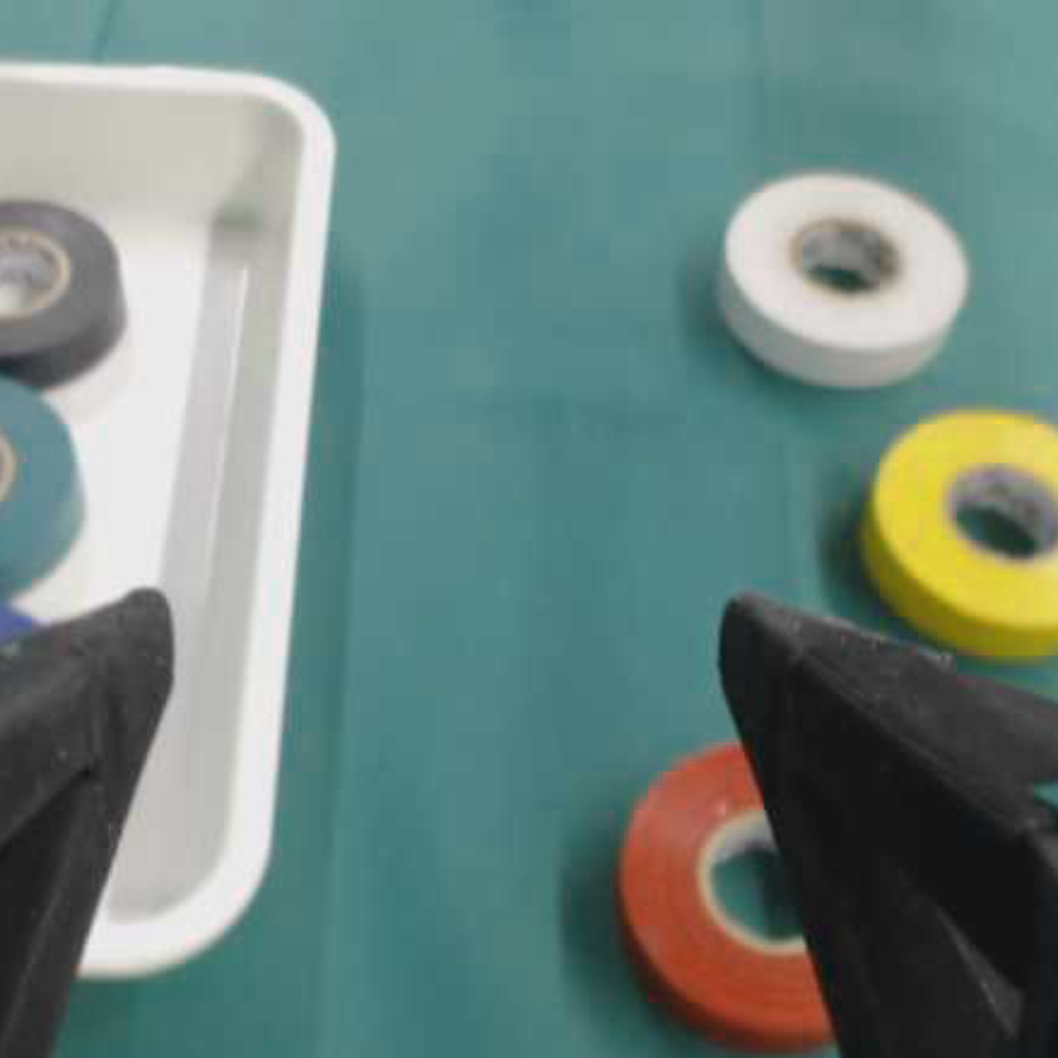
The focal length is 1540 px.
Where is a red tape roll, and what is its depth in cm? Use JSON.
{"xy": [748, 989], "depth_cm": 35.2}
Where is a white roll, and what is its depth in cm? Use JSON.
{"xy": [844, 283], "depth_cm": 50.0}
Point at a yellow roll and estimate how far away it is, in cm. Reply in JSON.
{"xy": [998, 603], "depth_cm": 41.3}
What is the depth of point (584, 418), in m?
0.465
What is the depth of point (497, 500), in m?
0.447
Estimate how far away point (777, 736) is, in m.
0.147
